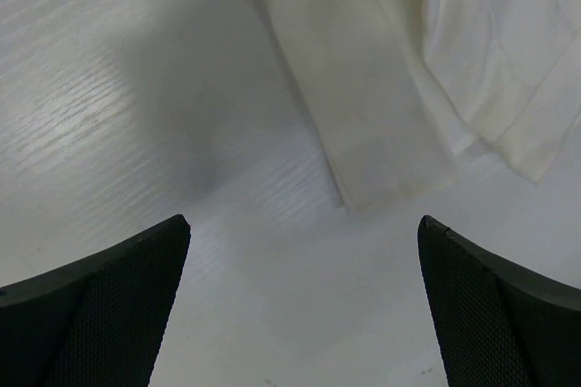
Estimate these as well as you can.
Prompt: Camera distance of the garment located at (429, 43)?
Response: Approximately 19.4 centimetres.

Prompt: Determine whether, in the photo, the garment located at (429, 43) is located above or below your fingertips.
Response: Above.

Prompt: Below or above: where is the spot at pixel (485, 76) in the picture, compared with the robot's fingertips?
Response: Above.

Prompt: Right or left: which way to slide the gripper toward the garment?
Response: Right.

